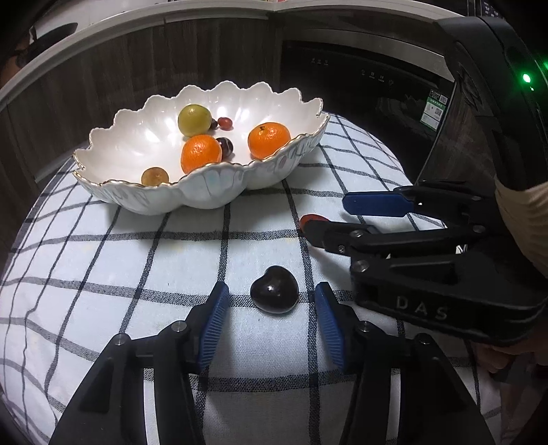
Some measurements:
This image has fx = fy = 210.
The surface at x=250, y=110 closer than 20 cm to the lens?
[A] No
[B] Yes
A
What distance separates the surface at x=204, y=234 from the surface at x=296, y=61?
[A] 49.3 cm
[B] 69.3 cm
B
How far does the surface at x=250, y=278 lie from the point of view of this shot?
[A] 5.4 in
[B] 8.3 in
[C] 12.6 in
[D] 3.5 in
A
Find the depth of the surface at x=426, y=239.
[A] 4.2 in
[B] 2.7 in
B
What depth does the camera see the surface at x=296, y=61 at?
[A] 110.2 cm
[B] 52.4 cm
B
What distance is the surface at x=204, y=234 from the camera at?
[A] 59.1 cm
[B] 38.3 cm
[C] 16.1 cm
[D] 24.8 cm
C
